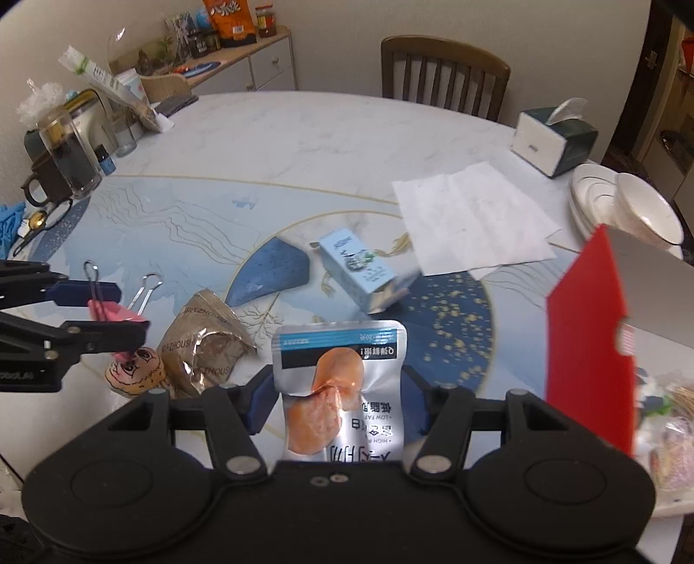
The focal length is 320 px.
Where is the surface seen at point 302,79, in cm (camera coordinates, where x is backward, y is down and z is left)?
(-110.2, -88.9, 15.7)

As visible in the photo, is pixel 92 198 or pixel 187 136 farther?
pixel 187 136

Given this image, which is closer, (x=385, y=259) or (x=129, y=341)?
(x=129, y=341)

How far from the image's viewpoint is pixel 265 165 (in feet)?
1.35

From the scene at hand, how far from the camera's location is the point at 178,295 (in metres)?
0.30

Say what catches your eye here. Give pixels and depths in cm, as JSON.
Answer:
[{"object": "silver pouch", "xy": [338, 372], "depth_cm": 14.1}, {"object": "blue box", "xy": [355, 264], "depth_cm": 26.7}]

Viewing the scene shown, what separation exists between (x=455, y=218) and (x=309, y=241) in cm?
16.3

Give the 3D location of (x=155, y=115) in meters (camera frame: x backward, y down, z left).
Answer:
(-0.513, -0.377, 0.386)

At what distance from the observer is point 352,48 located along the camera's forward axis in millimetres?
935

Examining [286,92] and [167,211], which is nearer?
[167,211]

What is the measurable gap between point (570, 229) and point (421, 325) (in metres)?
0.26

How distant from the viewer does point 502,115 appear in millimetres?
966

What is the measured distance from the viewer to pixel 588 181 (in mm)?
317

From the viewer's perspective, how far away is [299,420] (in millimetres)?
132

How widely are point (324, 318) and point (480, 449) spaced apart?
0.552 feet

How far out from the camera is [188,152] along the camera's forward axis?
45.6cm

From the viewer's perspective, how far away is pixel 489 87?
0.84 m

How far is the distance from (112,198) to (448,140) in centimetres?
54.4
